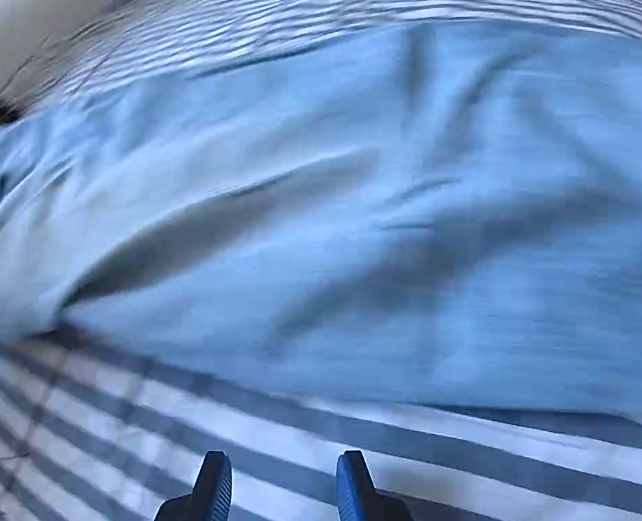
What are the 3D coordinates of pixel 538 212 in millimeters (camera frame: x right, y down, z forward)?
(75, -20, 134)

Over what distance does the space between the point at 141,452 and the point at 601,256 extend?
177 millimetres

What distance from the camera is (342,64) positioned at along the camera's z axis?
209 millimetres

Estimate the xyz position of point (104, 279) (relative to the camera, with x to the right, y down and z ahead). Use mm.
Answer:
(-97, 5, 173)

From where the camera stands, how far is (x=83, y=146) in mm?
253

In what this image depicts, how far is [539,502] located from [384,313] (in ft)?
0.242

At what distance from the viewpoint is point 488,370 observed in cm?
11.1

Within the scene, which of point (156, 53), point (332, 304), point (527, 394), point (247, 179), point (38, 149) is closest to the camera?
point (527, 394)

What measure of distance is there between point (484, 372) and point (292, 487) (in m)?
0.068

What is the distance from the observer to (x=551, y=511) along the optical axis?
3.44 inches

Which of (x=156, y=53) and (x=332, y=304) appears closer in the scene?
(x=332, y=304)

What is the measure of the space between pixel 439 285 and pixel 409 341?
20 mm

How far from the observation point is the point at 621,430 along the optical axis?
94mm

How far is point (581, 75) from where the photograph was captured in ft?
0.573

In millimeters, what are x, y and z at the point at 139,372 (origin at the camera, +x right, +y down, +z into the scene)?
(-73, 43, 155)

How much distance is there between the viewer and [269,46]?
284 mm

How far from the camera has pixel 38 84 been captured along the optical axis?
0.493 metres

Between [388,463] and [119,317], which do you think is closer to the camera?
[388,463]

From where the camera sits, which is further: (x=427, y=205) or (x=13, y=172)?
(x=13, y=172)

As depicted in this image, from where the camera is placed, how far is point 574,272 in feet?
0.389

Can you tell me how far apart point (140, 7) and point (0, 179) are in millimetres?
433

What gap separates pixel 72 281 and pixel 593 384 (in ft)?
0.691

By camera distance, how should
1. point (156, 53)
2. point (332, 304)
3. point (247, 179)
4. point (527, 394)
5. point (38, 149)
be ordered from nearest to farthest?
point (527, 394)
point (332, 304)
point (247, 179)
point (38, 149)
point (156, 53)
